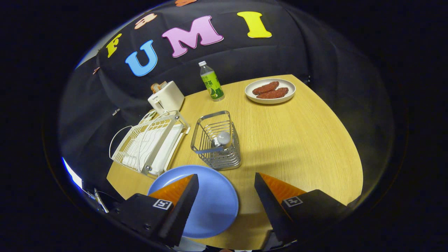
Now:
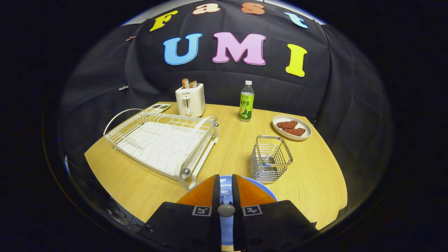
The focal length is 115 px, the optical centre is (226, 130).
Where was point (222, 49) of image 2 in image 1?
[176, 44]
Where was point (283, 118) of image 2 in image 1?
[260, 82]
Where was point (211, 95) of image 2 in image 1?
[187, 86]
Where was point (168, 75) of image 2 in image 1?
[145, 85]
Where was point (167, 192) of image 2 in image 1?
hidden
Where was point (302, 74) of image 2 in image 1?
[269, 34]
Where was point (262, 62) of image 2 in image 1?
[220, 38]
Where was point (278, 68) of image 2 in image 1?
[240, 37]
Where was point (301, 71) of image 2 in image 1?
[266, 32]
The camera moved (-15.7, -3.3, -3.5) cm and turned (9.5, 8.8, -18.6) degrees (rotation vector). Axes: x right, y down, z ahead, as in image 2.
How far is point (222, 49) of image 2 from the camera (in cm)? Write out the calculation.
Match in image 1: (176, 44)
Lens distortion: too large to triangulate
Estimated depth: about 54.9 cm
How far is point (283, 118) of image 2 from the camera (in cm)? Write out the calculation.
Match in image 1: (260, 82)
Lens distortion: too large to triangulate
Estimated depth: about 53.8 cm
